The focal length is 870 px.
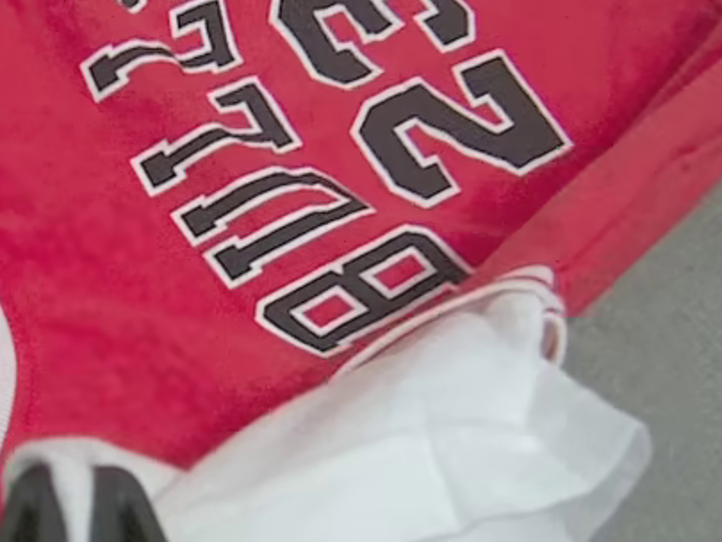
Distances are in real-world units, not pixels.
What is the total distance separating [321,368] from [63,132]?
9.9 cm

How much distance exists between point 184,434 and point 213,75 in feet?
0.390

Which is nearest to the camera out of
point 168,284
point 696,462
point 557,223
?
point 168,284

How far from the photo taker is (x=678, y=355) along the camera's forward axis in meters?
0.333

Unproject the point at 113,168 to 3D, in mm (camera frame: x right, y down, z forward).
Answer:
(-69, -30, 248)

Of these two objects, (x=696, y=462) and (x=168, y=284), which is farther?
(x=696, y=462)

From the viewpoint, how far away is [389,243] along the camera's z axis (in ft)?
0.925

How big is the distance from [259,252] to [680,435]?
15.6 centimetres

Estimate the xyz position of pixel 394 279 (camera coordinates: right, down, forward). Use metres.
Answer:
(0.009, 0.003, 0.277)

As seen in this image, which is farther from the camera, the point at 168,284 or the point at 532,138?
the point at 532,138

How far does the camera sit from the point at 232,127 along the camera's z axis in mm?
277

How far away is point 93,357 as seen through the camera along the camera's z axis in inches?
8.59

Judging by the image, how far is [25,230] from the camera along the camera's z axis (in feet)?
0.741

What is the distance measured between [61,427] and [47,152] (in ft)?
0.265

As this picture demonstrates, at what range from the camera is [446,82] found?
0.327m

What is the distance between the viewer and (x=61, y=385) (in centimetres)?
21.1

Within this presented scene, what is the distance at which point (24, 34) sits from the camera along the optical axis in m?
0.256

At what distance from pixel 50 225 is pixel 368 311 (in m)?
0.094

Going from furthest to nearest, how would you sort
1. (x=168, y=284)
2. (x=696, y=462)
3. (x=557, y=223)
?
(x=696, y=462) → (x=557, y=223) → (x=168, y=284)

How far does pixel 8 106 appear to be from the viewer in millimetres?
242

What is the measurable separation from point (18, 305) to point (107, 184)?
47 millimetres

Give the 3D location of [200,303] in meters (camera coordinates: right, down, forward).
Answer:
(-0.043, 0.008, 0.242)
